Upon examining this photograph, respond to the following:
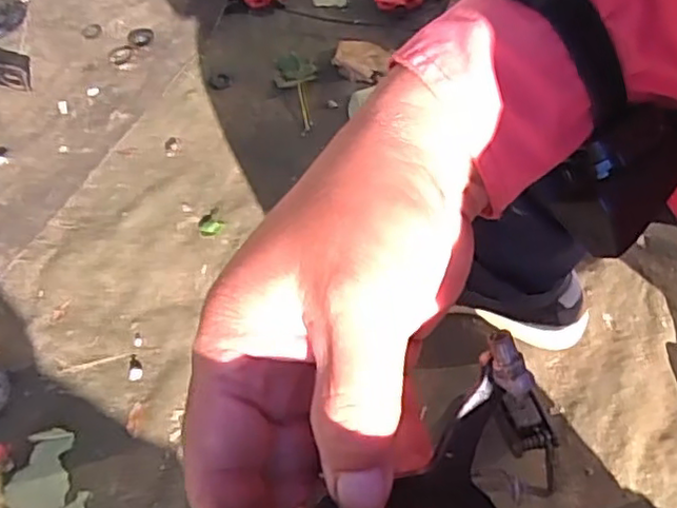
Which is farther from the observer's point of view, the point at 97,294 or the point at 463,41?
the point at 97,294

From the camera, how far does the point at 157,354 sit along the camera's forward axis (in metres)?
0.788

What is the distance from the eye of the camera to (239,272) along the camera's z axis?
0.711 feet

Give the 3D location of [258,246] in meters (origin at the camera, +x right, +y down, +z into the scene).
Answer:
(-0.024, -0.003, 0.217)

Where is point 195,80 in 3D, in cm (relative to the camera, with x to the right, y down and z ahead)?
(-19.6, -24.4, 95.8)

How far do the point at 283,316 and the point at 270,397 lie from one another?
0.029 meters

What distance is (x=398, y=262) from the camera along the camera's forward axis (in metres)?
0.203

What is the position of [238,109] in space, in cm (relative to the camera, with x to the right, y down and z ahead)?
(-13.6, -20.4, 95.7)

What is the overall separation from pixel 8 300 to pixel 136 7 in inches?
18.72

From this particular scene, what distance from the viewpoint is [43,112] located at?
96.8 cm

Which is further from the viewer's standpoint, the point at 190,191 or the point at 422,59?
the point at 190,191

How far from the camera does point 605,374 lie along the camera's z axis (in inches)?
27.41

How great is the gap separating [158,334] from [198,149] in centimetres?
24.9

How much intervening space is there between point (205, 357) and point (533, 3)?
0.163 metres

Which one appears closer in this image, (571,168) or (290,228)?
(290,228)

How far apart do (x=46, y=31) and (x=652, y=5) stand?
1.001 metres

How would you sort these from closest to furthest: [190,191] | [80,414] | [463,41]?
1. [463,41]
2. [80,414]
3. [190,191]

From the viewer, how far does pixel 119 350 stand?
0.795 metres

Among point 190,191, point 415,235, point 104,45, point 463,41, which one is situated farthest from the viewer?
point 104,45

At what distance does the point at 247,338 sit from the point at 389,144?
7.3cm

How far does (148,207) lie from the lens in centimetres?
87.3

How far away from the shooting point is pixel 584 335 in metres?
0.712

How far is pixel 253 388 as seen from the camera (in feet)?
0.724
